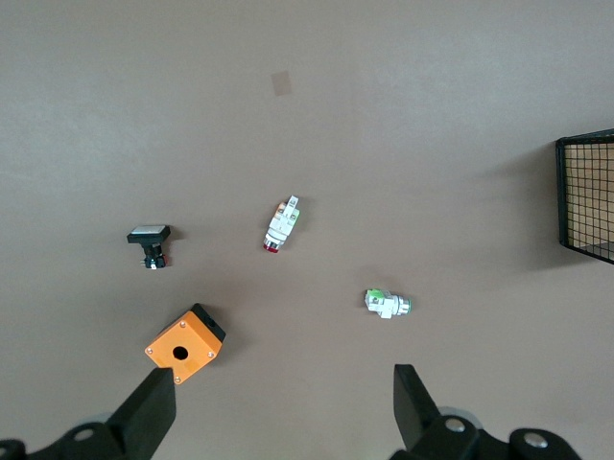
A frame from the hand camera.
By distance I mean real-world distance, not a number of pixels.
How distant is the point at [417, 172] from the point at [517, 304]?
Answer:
26.2 cm
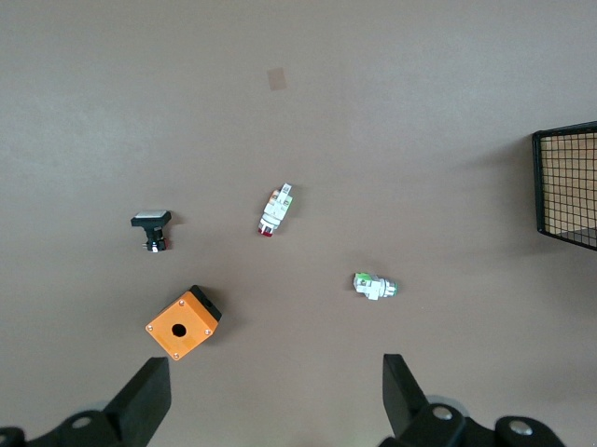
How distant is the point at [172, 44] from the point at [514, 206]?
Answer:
56.9 cm
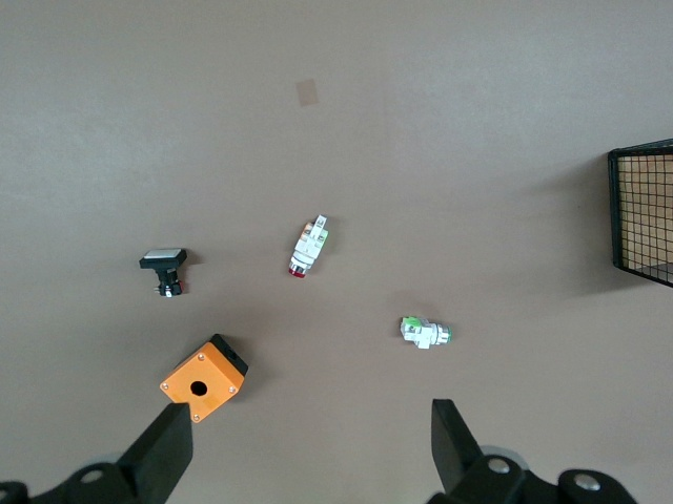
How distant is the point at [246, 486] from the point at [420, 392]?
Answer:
30.8 cm
